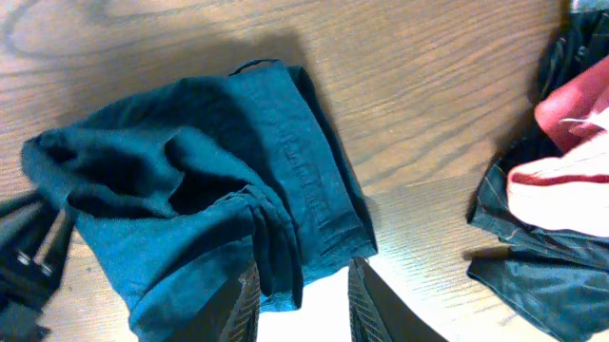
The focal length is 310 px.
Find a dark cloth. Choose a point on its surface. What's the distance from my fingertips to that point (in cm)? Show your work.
Where the fingertips would meet: at (300, 282), depth ≈ 9.5 cm
Dark cloth: at (200, 177), depth ≈ 29.5 cm
Forward = object depth - fingertip depth = 29.5 - 9.5 = 20.0 cm
Right of the fingertips ≈ -9.7 cm
Down from the fingertips ≈ -2.7 cm
Distance = sqrt(forward^2 + right^2 + down^2) = sqrt(20.0^2 + (-9.7)^2 + (-2.7)^2) = 22.4 cm
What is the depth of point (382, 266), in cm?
33.7
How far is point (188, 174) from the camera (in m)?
0.294
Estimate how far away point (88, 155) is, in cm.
27.0
